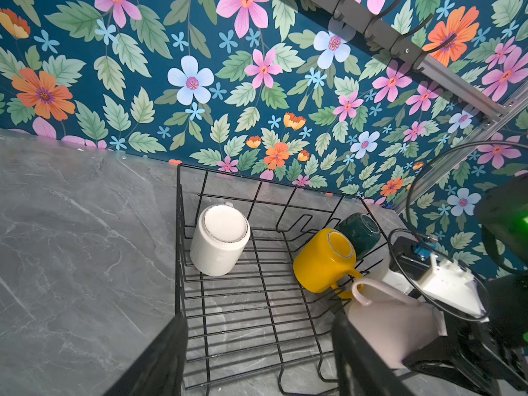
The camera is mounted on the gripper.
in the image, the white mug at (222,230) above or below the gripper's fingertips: above
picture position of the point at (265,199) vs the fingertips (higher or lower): higher
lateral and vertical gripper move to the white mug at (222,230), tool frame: left: 6.2 cm, down: 10.1 cm
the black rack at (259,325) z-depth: 36.2 cm
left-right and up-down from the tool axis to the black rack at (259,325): left: 0.6 cm, down: 24.8 cm
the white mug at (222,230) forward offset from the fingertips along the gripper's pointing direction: 21.6 cm
